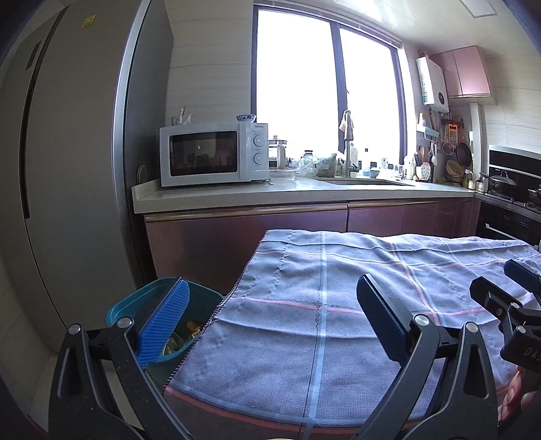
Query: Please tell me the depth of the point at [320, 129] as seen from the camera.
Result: approximately 1.356m
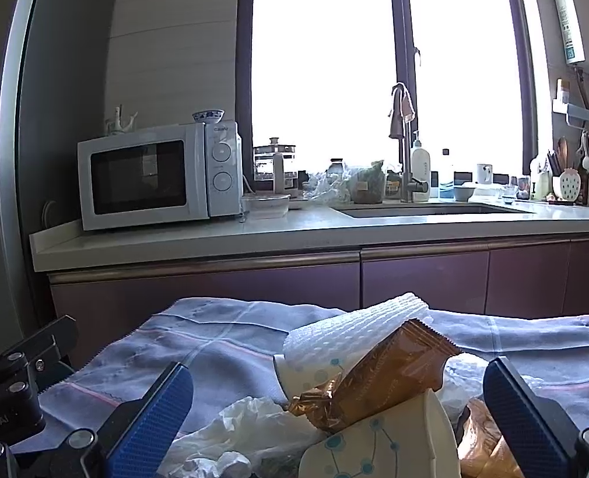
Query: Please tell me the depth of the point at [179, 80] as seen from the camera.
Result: approximately 1.216m
